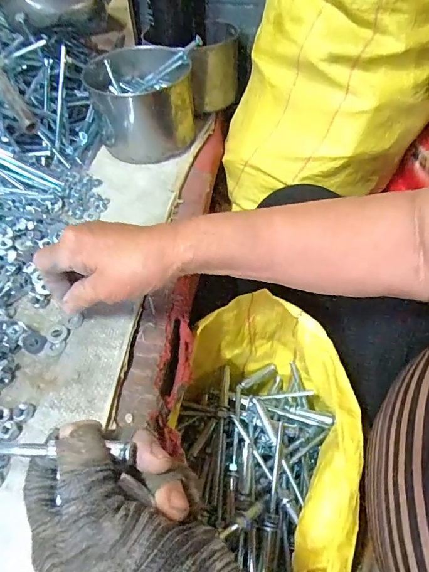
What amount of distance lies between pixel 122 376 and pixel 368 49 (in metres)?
0.41

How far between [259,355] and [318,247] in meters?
0.20

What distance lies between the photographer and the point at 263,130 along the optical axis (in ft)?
1.69

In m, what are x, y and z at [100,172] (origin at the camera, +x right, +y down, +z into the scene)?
(-0.144, -0.142, 0.495)

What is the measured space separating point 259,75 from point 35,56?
0.927ft

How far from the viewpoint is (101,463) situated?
7.86 inches

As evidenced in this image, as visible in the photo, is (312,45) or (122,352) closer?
(122,352)

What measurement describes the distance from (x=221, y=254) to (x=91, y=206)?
21.9 cm

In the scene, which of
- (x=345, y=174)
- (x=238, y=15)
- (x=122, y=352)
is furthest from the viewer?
(x=238, y=15)

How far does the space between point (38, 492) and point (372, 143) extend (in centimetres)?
48.3

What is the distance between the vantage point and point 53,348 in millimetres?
338

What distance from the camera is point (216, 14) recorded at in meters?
0.56

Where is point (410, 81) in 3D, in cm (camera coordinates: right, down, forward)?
(21.8, -22.8, 43.9)

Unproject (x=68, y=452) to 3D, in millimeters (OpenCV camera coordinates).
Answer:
(-74, 85, 201)

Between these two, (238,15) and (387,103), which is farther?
(238,15)

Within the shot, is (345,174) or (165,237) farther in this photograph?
(345,174)

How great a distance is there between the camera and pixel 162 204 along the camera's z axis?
447mm

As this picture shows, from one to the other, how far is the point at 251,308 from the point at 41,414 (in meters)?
0.23

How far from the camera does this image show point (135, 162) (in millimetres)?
510

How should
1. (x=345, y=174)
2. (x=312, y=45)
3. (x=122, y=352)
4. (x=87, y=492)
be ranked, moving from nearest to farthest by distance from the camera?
(x=87, y=492) → (x=122, y=352) → (x=312, y=45) → (x=345, y=174)

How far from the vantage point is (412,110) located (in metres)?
0.47

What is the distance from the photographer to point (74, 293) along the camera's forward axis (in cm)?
32.9

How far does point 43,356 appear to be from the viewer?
33.5 cm
